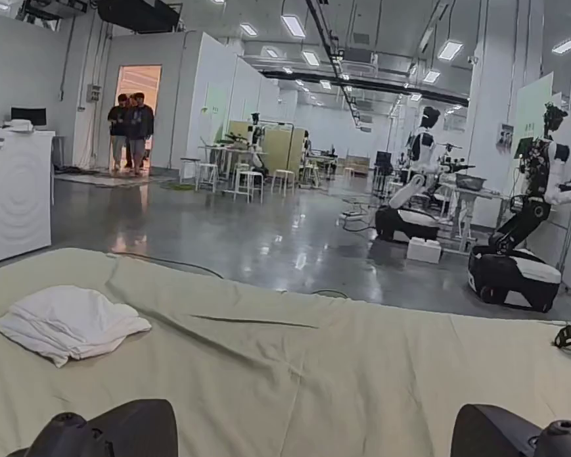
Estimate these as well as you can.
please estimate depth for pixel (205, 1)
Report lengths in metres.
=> About 6.527 metres
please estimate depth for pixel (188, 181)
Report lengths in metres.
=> About 6.339 metres
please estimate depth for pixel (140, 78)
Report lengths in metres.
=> About 6.738 metres
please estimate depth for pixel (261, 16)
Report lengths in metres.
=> About 6.970 metres
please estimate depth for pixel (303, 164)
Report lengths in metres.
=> About 6.852 metres
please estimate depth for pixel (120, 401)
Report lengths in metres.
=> About 0.471 metres
